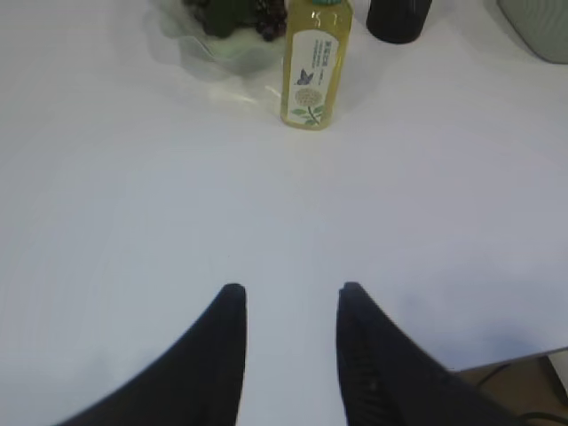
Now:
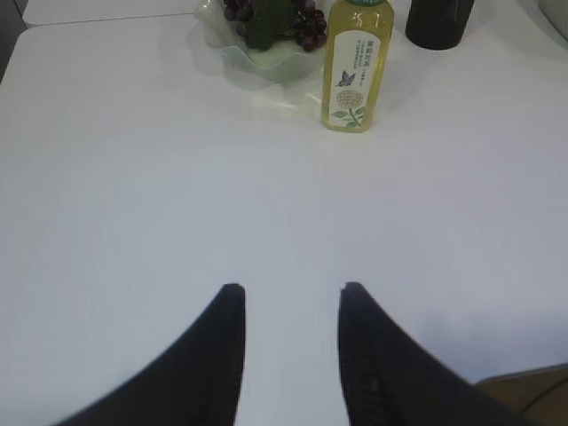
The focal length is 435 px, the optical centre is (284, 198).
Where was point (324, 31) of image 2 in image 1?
[284, 20]
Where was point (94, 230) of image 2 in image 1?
[44, 231]
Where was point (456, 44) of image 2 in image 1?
[414, 39]
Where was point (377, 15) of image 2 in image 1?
[335, 15]
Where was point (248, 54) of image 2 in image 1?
[207, 45]
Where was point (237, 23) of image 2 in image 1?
[194, 8]
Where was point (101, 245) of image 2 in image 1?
[51, 247]
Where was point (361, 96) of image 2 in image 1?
[320, 95]
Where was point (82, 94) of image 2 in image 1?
[28, 82]
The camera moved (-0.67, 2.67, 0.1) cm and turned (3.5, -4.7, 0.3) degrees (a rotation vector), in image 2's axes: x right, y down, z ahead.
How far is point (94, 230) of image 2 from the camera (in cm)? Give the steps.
Same point in image 1: (44, 231)
Lens distortion: small
Corrected for the turn = (44, 231) rotated by (-3.5, 4.7, -0.3) degrees = (88, 257)
Shift in y = 257 − 230 = 27 px
Pixels from centre = 257 − 198 = 59 px
Depth = (focal length × move down − pixels from centre × move ahead) / shift = (435 × 2.67 − 59 × 0.1) / 27 = (1161.45 − 5.9) / 27 = 1155.55 / 27 = 42.8 cm
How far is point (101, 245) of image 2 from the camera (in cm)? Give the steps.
Same point in image 1: (51, 247)
Lens distortion: small
Corrected for the turn = (51, 247) rotated by (-3.5, 4.7, -0.3) degrees = (94, 273)
Shift in y = 273 − 245 = 28 px
Pixels from centre = 273 − 198 = 75 px
Depth = (focal length × move down − pixels from centre × move ahead) / shift = (435 × 2.67 − 75 × 0.1) / 28 = (1161.45 − 7.5) / 28 = 1153.95 / 28 = 41.2 cm
